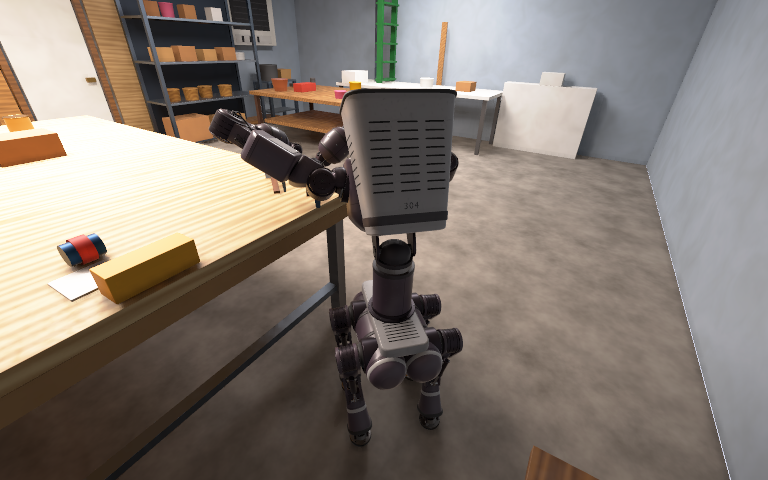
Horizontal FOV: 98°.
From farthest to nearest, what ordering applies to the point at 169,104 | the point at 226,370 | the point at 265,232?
the point at 169,104 > the point at 226,370 > the point at 265,232

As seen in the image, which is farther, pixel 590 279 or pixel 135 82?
pixel 135 82

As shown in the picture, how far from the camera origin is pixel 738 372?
1.58 m

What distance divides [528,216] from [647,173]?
111.37 inches

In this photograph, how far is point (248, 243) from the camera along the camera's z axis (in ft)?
4.14

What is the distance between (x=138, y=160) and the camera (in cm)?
206.8

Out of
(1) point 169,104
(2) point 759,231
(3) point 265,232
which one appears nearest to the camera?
(3) point 265,232

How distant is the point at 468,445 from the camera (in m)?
1.50

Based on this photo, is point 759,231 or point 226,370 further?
point 759,231

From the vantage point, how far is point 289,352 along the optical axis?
1.92 metres

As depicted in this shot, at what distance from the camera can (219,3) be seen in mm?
5764

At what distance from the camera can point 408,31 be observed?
631.7cm

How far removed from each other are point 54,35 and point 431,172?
5.88 meters

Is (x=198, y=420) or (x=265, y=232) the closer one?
(x=265, y=232)

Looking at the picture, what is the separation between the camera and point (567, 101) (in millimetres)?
5218

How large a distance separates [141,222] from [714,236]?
3344 mm

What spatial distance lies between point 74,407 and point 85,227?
94.1cm

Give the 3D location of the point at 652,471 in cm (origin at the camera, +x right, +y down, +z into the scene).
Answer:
(114.5, 98.8, 143.1)

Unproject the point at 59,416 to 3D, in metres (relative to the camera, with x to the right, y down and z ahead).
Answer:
(-1.513, 0.823, 1.565)

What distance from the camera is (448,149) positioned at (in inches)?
39.92

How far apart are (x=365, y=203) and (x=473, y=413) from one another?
1.24 meters

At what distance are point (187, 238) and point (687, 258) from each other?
3.33 m

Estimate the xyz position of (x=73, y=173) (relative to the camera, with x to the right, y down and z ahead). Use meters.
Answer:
(-1.706, -0.365, 1.844)
